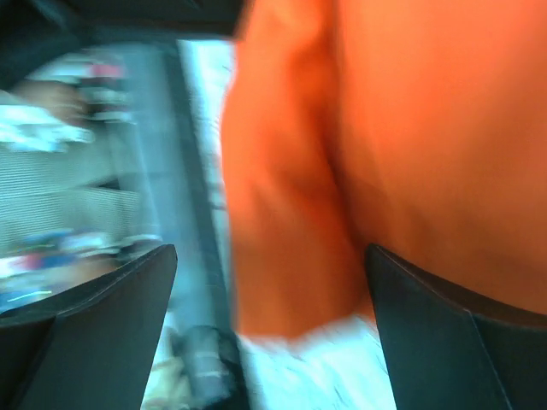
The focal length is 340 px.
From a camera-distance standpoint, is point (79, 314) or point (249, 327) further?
point (249, 327)

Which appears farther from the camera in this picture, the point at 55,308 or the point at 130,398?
the point at 130,398

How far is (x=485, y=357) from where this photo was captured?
0.07m

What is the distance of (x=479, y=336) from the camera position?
67 millimetres

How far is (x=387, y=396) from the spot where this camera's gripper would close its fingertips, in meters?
0.10

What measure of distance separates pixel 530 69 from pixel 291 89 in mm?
76

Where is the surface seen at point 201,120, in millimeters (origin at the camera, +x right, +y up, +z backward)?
(-64, 78, -296)

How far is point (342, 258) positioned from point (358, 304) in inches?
0.84

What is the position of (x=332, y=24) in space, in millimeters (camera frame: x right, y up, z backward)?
(23, 73, -131)

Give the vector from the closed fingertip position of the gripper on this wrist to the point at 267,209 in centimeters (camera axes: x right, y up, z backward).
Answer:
(-0.1, 1.9, 1.4)

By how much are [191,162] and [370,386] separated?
0.843 ft

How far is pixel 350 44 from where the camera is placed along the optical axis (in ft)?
0.41

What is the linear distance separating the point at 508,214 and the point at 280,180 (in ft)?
0.25

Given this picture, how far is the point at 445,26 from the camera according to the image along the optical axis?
10.0cm

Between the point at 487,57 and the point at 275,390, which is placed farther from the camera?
the point at 275,390

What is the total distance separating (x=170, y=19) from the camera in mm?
139

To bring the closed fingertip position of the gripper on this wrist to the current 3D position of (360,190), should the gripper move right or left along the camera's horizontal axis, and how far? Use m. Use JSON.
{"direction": "right", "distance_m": 0.037}

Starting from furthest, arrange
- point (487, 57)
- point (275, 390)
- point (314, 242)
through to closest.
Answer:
point (275, 390) > point (314, 242) > point (487, 57)

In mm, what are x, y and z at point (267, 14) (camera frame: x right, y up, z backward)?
(-3, 80, -137)

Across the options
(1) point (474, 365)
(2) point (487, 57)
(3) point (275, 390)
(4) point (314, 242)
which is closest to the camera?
(1) point (474, 365)

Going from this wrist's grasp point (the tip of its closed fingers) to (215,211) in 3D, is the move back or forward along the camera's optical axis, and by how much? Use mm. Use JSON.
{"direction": "forward", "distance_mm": 165}

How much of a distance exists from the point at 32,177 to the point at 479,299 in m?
1.05

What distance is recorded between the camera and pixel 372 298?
0.14 meters

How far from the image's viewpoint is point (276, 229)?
135 millimetres

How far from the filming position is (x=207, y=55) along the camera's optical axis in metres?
0.26

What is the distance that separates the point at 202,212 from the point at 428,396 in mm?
286

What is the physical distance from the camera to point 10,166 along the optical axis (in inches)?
33.25
